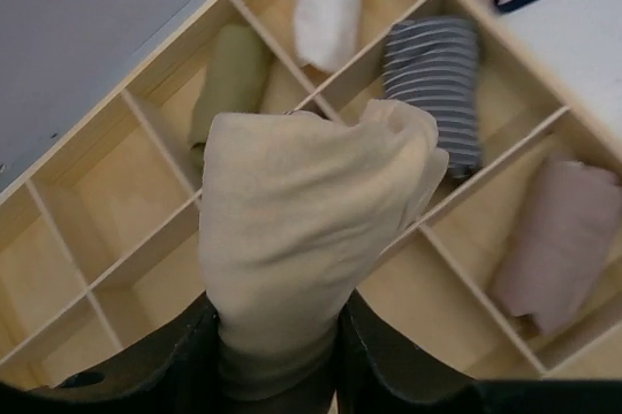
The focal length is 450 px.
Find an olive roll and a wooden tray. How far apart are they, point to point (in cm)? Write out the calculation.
Olive roll: pixel (237, 76), depth ≈ 32.6 cm
Wooden tray: pixel (153, 127), depth ≈ 34.3 cm
Offset across the image ≈ 7.5 cm
Depth offset = 34.3 - 32.6 = 1.7 cm
Distance = sqrt(offset across the image^2 + depth offset^2) = sqrt(7.5^2 + 1.7^2) = 7.7 cm
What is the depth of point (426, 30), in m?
0.28
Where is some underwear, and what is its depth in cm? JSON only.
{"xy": [303, 219], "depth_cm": 9.4}
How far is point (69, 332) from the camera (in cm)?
36.3
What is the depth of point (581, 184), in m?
0.26
